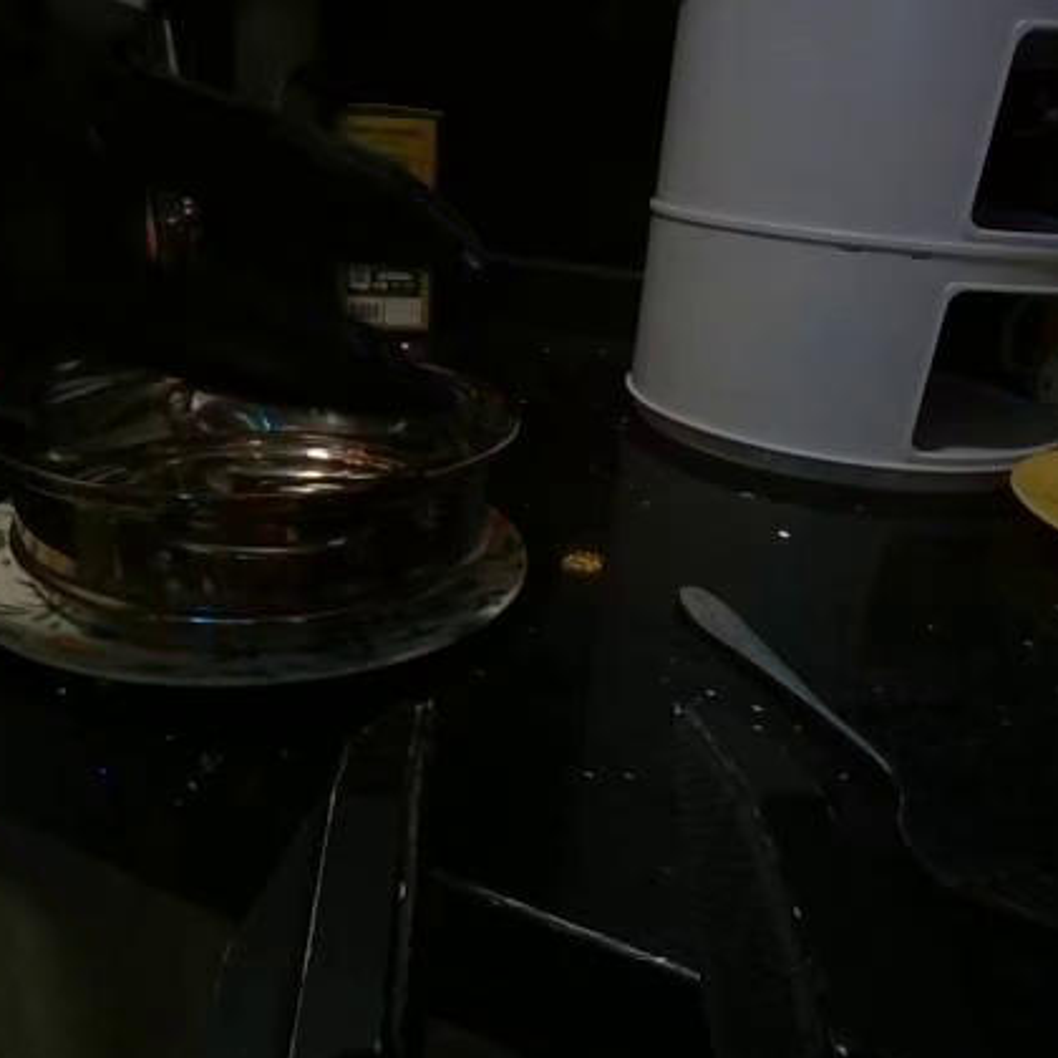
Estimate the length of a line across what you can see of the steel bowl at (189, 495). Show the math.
Physical span ≈ 14.3 cm
Opposite edges: (16, 491), (487, 504)
Apparent span = √((487 − 16)² + (504 − 491)²) = 471 px
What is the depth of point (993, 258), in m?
0.441
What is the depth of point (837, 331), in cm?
46.4
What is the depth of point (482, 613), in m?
0.319
